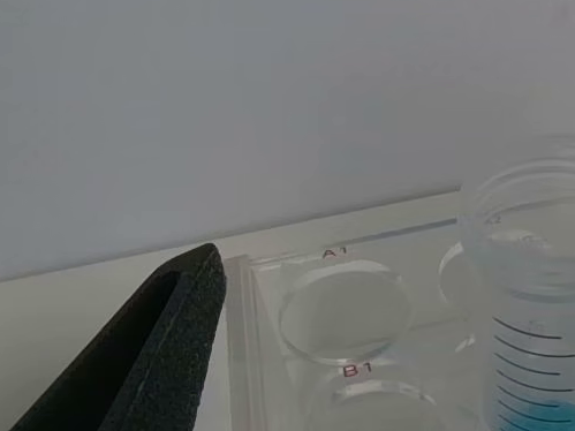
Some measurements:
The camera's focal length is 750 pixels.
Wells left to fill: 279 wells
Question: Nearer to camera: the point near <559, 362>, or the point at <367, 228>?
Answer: the point near <559, 362>

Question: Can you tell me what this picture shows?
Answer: A dark gripper finger is next to a clear plate with labelled round wells, with a clear graduated container holding some blue liquid on the right, against a plain pale wall.

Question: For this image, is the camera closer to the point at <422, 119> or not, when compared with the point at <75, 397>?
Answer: no

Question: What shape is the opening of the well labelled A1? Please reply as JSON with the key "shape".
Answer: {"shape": "round"}

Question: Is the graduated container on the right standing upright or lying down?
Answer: It is standing upright.

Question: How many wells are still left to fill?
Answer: 279 wells

